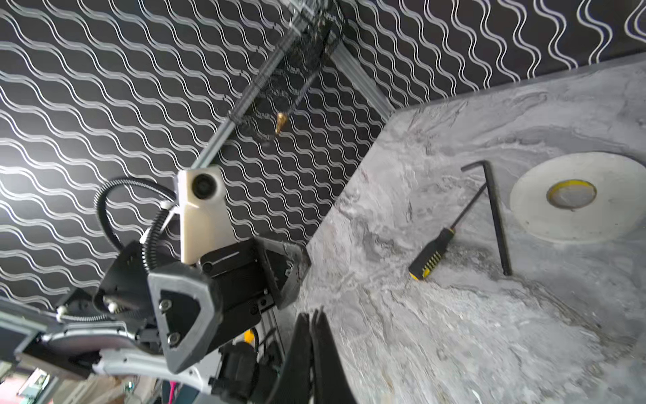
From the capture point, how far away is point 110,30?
1.695 ft

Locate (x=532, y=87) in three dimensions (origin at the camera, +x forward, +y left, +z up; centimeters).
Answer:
(40.8, -40.1, 18.5)

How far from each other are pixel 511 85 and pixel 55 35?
3.165 feet

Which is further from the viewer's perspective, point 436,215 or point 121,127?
point 121,127

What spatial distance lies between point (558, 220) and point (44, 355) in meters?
0.675

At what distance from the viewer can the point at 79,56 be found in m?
0.504

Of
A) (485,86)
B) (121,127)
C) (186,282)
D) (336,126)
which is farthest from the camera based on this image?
(336,126)

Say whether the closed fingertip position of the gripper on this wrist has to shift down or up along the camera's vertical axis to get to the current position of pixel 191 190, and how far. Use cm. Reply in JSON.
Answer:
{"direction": "up", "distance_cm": 5.5}

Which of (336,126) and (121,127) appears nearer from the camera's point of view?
(121,127)

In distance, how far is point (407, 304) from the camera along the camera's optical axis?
37.2 centimetres

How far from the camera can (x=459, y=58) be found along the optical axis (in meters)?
0.510

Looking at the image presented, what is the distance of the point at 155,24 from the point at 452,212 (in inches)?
30.12

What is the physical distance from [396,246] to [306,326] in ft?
1.348

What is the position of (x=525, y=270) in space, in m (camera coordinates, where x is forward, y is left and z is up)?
(0.280, -0.266, -0.085)

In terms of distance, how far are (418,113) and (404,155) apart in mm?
145

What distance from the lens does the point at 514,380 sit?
0.239m

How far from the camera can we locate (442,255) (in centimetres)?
36.5

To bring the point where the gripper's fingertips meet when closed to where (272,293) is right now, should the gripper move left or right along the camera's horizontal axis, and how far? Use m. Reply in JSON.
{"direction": "left", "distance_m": 0.035}

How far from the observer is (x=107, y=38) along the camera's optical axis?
51.7 centimetres

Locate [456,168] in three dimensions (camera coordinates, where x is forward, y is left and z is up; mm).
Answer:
(441, -283, 52)

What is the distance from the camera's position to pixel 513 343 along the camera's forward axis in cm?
25.4

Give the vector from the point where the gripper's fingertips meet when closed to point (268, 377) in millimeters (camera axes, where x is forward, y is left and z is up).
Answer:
(366, 87, -295)

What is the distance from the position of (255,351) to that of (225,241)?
36.3 centimetres

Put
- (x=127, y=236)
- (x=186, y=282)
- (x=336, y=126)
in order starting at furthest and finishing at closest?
(x=336, y=126)
(x=127, y=236)
(x=186, y=282)

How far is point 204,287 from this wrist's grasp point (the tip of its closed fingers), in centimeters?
6.0

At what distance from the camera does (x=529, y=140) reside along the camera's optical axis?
360mm

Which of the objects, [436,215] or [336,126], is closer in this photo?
[436,215]
